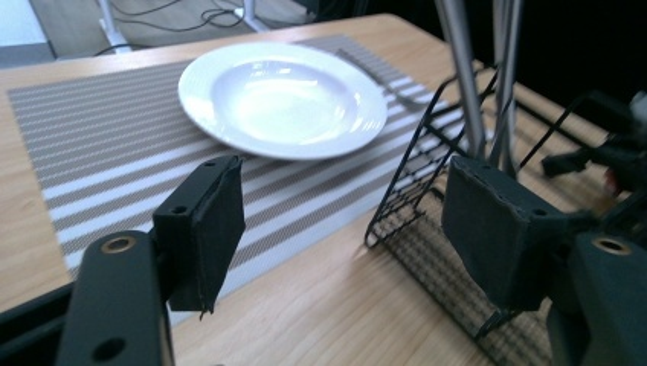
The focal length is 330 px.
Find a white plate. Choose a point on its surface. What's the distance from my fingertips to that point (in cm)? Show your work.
Where the fingertips would meet: pixel (338, 168), depth ≈ 10.8 cm
White plate: pixel (275, 96), depth ≈ 38.0 cm
Ahead = object depth - fingertip depth = 38.0 - 10.8 = 27.2 cm
Right of the fingertips ≈ -6.0 cm
Down from the fingertips ≈ -9.5 cm
Straight-line distance = √(ahead² + right² + down²) = √(27.2² + (-6.0)² + (-9.5)²) = 29.4 cm
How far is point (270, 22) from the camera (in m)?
2.121
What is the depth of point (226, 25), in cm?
196.2
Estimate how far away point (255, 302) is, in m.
0.220
